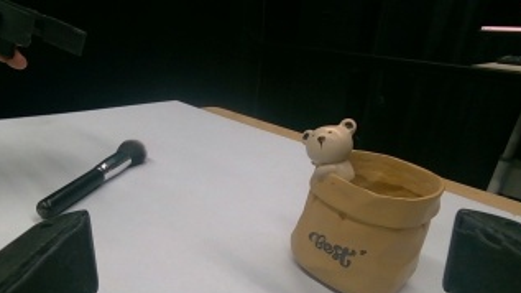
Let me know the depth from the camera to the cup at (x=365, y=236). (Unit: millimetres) About 205 mm.
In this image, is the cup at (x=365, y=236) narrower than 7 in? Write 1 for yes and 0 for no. 1
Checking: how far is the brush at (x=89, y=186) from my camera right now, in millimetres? About 335 mm.
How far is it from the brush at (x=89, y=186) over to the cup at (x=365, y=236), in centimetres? About 25.1 cm.
